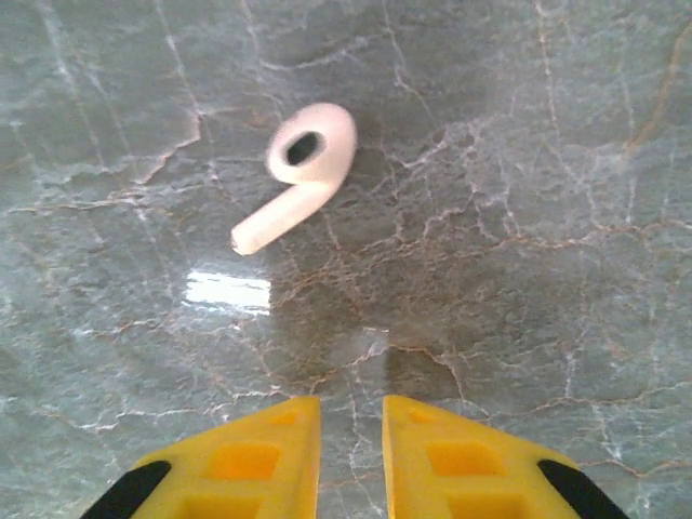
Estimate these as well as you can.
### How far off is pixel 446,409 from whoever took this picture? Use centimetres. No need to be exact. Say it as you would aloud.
ten centimetres

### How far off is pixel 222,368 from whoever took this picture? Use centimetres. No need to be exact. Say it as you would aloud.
ten centimetres

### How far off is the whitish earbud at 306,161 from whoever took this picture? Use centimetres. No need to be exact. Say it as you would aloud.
eight centimetres

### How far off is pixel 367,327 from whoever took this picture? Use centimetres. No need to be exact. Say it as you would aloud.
nine centimetres

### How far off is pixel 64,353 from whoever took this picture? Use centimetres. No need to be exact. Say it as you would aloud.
ten centimetres

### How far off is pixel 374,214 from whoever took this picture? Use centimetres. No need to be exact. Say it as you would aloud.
eight centimetres

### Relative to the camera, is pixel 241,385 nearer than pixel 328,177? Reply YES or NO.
NO

